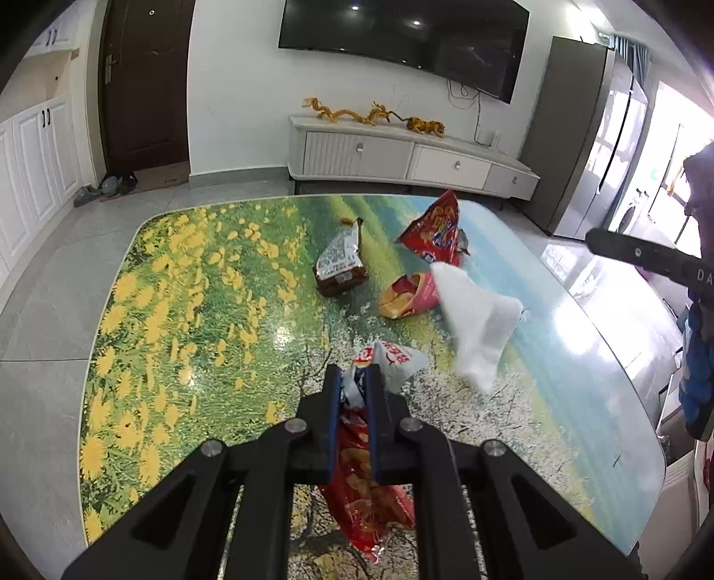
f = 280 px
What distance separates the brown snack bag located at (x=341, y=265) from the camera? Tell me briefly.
22.7 centimetres or so.

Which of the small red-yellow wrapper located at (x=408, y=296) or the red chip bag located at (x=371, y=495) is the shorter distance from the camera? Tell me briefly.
That's the red chip bag.

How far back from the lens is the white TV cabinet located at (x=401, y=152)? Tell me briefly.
Depth: 129.7 centimetres.

